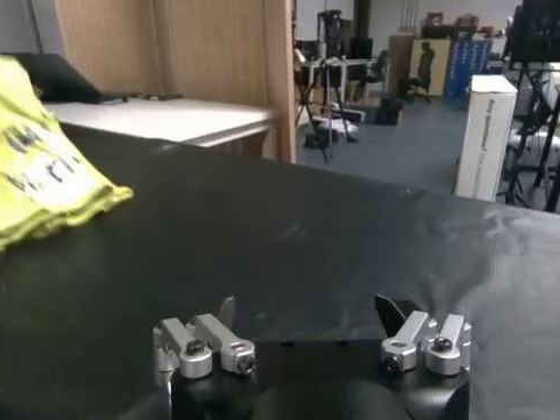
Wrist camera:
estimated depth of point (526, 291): 36 cm
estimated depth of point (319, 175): 68 cm
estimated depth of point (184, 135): 107 cm
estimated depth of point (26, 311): 35 cm
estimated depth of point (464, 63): 523 cm
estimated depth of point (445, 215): 52 cm
